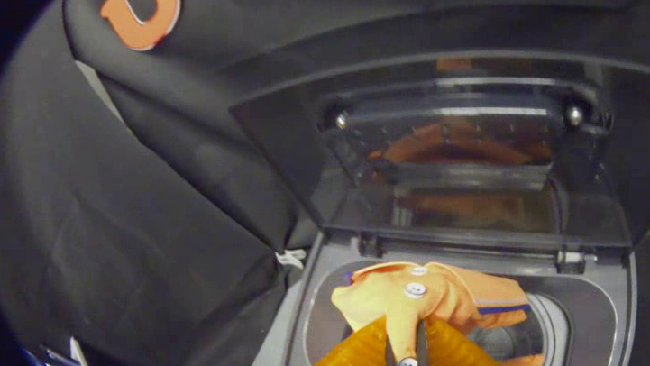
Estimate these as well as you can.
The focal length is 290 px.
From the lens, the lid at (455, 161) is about 18 cm away.
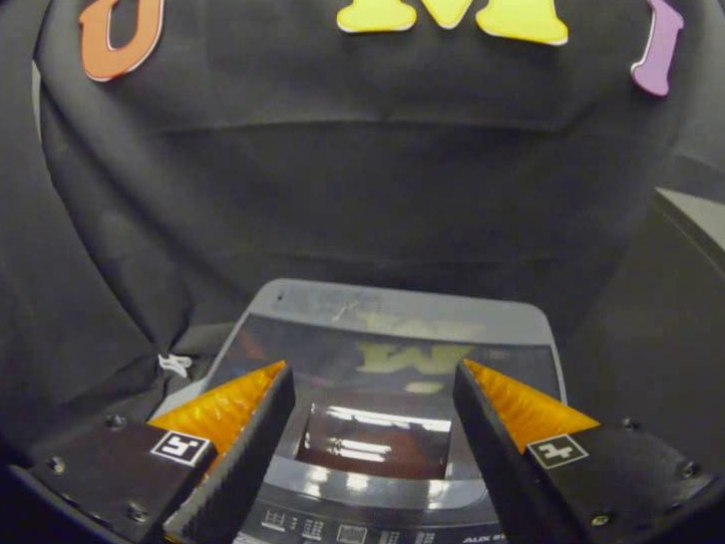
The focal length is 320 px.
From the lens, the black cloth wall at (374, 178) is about 56 cm away.
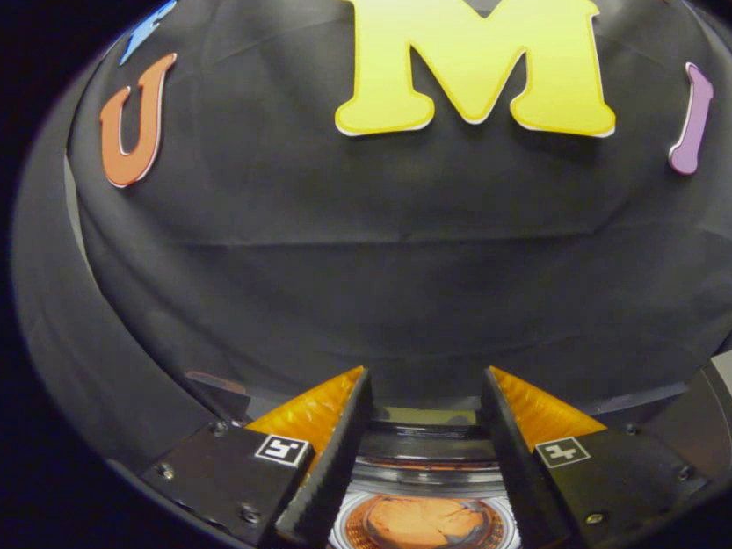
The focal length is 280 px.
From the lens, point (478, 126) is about 28 cm away.
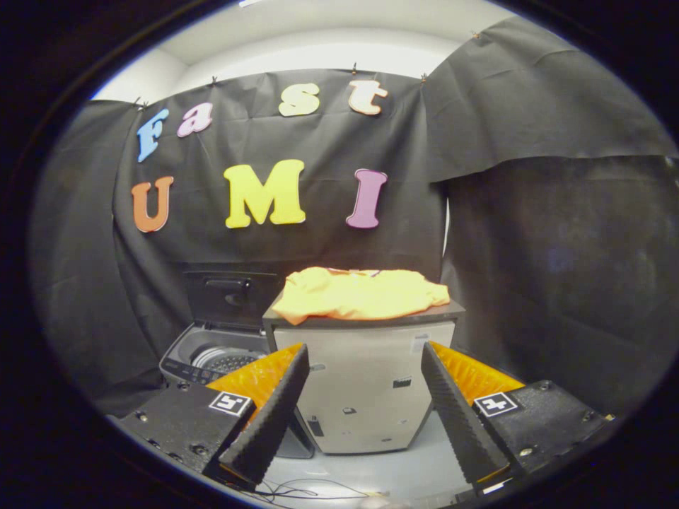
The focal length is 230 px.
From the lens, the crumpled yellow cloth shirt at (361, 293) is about 45 cm away.
